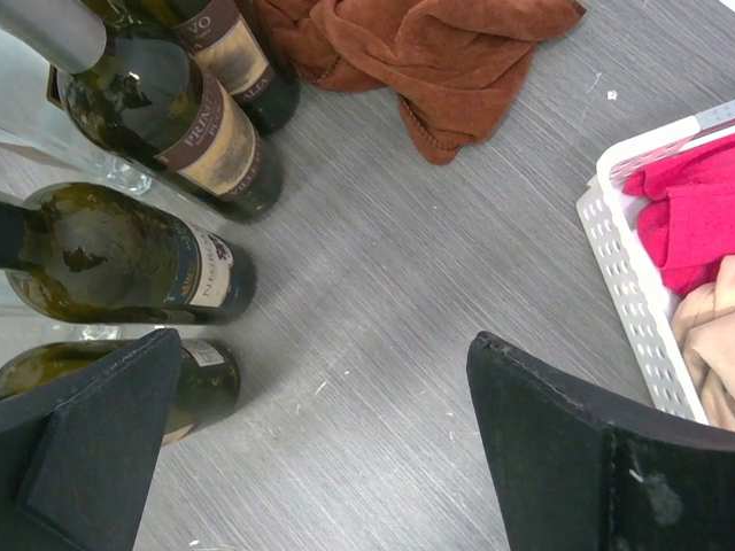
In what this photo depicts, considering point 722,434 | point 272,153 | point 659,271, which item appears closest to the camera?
point 722,434

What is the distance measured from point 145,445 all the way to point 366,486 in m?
0.307

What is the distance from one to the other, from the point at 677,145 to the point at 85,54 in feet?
1.115

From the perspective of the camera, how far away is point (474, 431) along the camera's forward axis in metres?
0.390

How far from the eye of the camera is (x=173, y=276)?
27.6cm

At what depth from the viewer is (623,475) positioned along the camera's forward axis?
73 millimetres

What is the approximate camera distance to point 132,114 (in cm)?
23.8

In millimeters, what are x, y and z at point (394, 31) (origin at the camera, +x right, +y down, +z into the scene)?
(20, -188, 386)

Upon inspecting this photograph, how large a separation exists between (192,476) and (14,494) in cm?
38.0

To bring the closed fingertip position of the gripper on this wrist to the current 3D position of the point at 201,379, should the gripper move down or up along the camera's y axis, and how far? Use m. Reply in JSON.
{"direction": "down", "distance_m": 0.052}

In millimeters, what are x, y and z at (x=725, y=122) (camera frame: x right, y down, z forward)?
(215, -93, 316)

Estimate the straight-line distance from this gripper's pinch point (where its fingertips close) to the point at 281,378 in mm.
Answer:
277

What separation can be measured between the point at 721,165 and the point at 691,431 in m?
0.327

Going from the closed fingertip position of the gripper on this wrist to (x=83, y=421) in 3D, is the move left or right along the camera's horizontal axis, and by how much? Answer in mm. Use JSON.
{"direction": "left", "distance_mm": 39}

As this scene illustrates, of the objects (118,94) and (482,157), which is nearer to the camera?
(118,94)

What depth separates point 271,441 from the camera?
1.331 ft

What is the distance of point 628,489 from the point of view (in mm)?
72

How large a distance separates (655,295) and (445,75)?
0.217 m

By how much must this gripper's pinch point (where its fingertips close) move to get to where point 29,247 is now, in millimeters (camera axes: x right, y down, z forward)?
(-126, -32, 47)

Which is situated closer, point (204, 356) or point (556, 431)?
point (556, 431)

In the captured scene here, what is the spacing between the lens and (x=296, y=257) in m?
0.421

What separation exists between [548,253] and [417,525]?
23.6 centimetres

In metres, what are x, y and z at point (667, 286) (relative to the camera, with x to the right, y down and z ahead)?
(0.195, 0.007, 0.338)

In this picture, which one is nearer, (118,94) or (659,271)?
(118,94)

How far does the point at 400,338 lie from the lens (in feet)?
1.328

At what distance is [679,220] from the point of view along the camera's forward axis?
1.086ft

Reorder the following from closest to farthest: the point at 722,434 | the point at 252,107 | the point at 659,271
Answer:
the point at 722,434 → the point at 659,271 → the point at 252,107
